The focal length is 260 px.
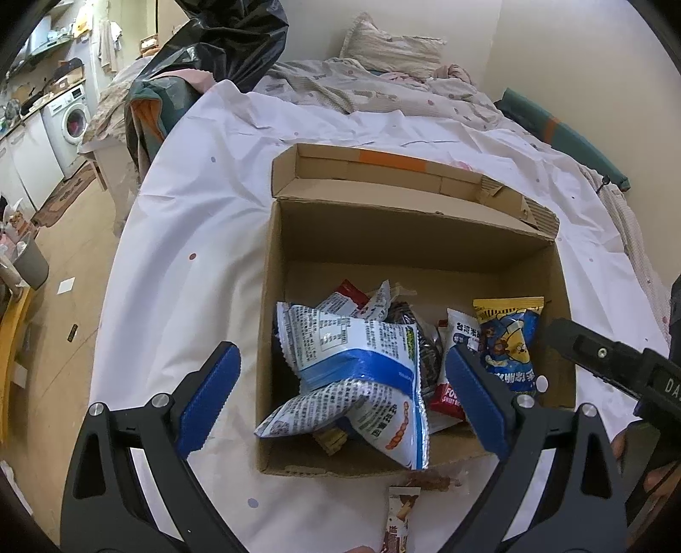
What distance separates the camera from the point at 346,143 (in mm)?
539

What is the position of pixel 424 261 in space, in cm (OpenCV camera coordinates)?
(8.7, -1.2, 26.8)

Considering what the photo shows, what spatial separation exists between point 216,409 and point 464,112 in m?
1.068

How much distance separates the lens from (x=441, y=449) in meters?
0.152

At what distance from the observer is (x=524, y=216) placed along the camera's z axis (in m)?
0.259

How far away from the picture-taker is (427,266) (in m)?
0.280

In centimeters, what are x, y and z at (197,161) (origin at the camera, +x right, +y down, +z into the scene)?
(-22.0, -16.9, 33.0)

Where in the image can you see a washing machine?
(68,123)

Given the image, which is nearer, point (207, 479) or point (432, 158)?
point (207, 479)

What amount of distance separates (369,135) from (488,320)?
22.10 inches

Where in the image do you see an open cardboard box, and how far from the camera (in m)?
[408, 259], 0.264 m

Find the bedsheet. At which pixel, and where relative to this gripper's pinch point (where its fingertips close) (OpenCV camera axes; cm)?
(191, 221), offset (-20.1, -10.3, 17.5)

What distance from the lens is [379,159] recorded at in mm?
332

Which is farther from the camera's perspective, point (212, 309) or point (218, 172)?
point (218, 172)

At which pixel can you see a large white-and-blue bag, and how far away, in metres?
[362, 374], 0.123 metres

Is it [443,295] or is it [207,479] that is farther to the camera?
[443,295]

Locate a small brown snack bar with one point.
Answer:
[400,519]

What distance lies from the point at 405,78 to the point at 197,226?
1384 mm

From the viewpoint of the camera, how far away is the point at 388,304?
23.9cm

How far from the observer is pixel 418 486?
0.172 metres

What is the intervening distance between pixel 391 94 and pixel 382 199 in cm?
73.1

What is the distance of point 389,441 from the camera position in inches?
4.74

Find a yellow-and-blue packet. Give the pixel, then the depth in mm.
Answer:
(510, 340), 197 mm
